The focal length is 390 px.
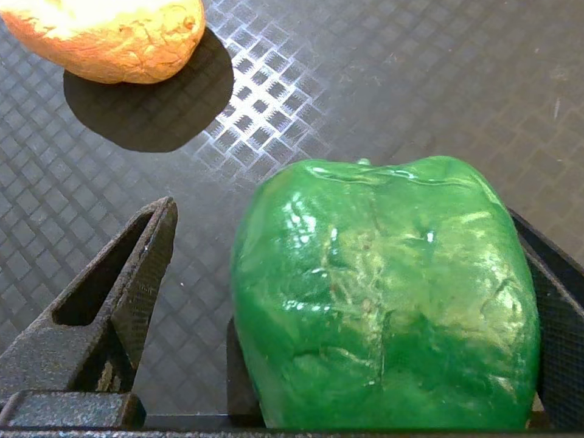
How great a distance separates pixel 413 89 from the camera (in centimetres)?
17.0

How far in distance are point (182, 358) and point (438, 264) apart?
11.6cm

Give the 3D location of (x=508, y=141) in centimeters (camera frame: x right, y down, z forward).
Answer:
(8.7, -3.1, 15.6)

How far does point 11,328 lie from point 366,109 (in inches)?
7.25

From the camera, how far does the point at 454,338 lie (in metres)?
0.071

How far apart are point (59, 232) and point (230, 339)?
9.9 cm

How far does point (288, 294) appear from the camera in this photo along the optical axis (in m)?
0.075

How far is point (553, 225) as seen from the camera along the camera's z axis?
0.474ft

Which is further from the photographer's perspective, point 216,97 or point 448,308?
point 216,97

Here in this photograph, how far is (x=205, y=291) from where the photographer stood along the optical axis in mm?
161

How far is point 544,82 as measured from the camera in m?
0.161

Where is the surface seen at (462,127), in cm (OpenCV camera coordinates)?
(7.1, -3.8, 16.2)

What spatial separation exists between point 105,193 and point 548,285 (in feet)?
0.580

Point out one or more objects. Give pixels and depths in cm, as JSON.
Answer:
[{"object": "glossy green pepper", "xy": [384, 292], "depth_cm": 7.4}]

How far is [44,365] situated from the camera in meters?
0.067

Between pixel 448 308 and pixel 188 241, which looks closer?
pixel 448 308

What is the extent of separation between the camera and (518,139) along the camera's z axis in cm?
15.6
